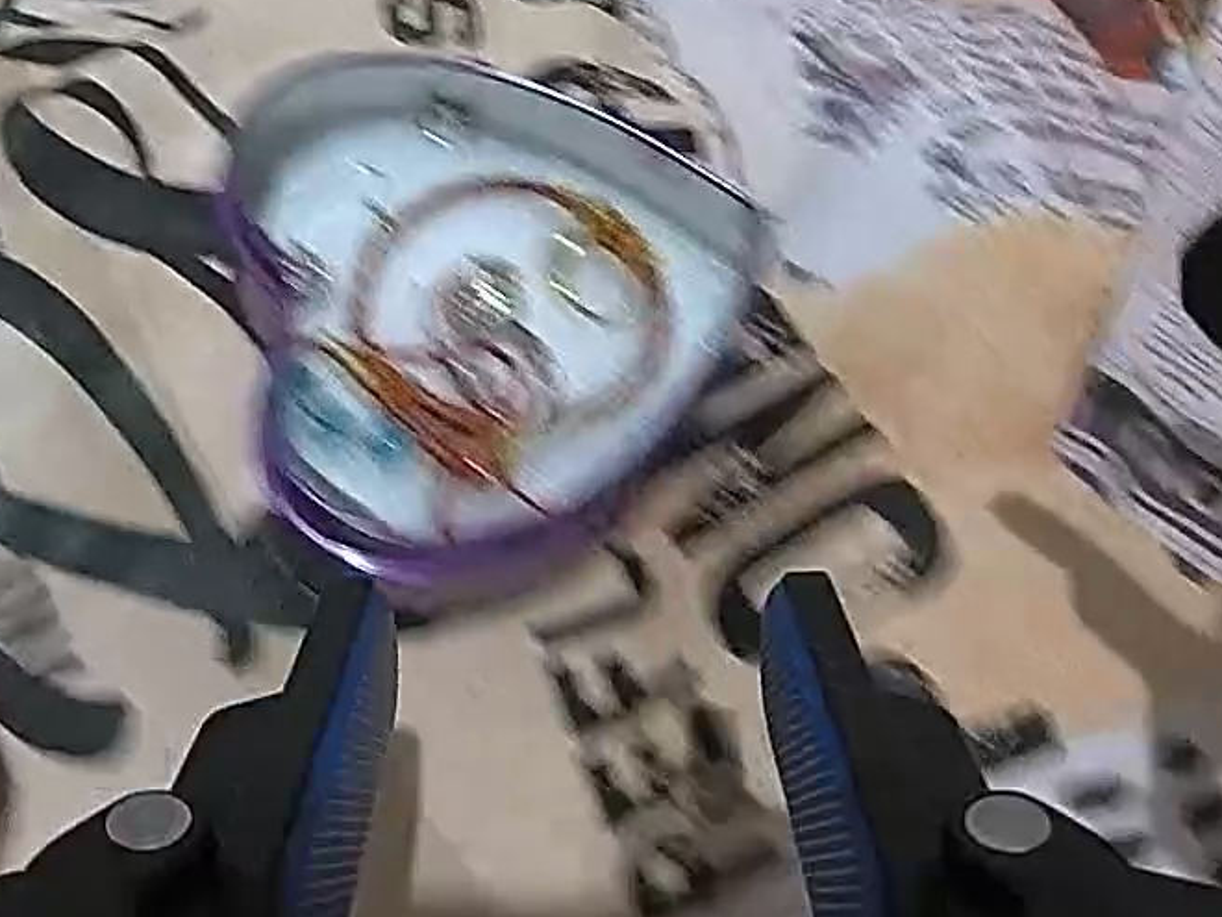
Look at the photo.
| true width of the purple heart-shaped jewelry box | 9.1 cm |
| depth to the purple heart-shaped jewelry box | 21.2 cm |
